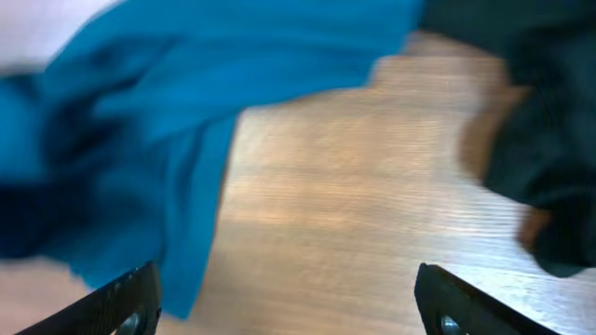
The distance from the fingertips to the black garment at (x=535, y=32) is 0.211 m.
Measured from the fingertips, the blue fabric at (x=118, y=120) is 0.270 m away.
